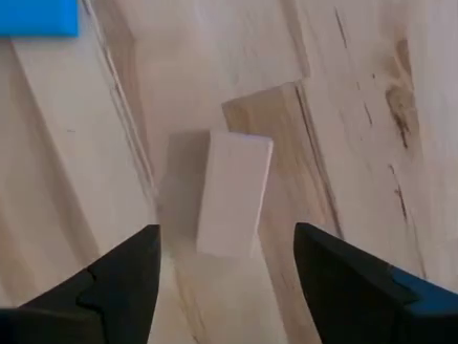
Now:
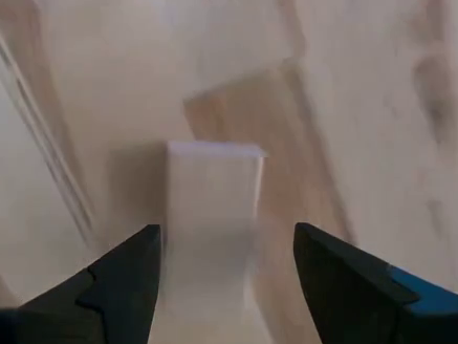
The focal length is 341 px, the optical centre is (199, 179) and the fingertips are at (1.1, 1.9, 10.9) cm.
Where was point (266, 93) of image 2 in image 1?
[280, 102]
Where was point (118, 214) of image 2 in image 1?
[171, 178]
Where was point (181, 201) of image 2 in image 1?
[214, 173]
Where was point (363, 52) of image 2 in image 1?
[349, 79]
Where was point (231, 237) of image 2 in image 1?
[247, 199]
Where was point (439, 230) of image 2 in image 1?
[405, 215]
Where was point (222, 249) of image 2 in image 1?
[240, 207]
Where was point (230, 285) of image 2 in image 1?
[243, 238]
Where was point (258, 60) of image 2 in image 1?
[274, 80]
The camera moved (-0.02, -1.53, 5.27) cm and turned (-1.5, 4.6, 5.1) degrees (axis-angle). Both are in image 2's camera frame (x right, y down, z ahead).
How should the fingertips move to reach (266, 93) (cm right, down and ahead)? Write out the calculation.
Match in image 1: (280, 102)
Lens distortion: small
With the camera's turn undone = (280, 102) rotated by (1.5, -4.6, -5.1) degrees = (245, 88)
Disparity in x = 245 − 266 = -21 px
Pixels from centre = 245 − 199 = 46 px
Depth = (focal length × move right − pixels from centre × move ahead) / disparity = (341 × (-0.02) − 46 × 5.27) / (-21) = (-6.82 − 242.42) / (-21) = -249.24 / (-21) = 11.9 cm
Right of the camera = (x − centre x) × depth / focal length = (266 − 199) × 11.9 / 341 = 2.3 cm
Down from the camera = (y − centre y) × depth / focal length = (93 − 179) × 11.9 / 341 = -3.0 cm
From the fingertips = (right, down, depth) − fingertips = (2.3, -3.0, 11.9) − (1.1, 1.9, 10.9) = (1.2, -4.9, 1.0) cm
Is that point where the fingertips would close? no
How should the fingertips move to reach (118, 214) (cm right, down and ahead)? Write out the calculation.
Match in image 1: (171, 178)
Lens distortion: small
With the camera's turn undone = (171, 178) rotated by (1.5, -4.6, -5.1) degrees = (143, 173)
Disparity in y = 173 − 214 = -41 px
Pixels from centre = 173 − 179 = -6 px
Depth = (focal length × move down − pixels from centre × move ahead) / disparity = (341 × (-1.53) − (-6) × 5.27) / (-41) = (-521.73 − (-31.62)) / (-41) = -490.11 / (-41) = 12.0 cm
Right of the camera = (x − centre x) × depth / focal length = (118 − 199) × 12.0 / 341 = -2.9 cm
Down from the camera = (y − centre y) × depth / focal length = (214 − 179) × 12.0 / 341 = 1.2 cm
From the fingertips = (right, down, depth) − fingertips = (-2.9, 1.2, 12.0) − (1.1, 1.9, 10.9) = (-4.0, -0.7, 1.1) cm
Is that point where the fingertips would close? maybe
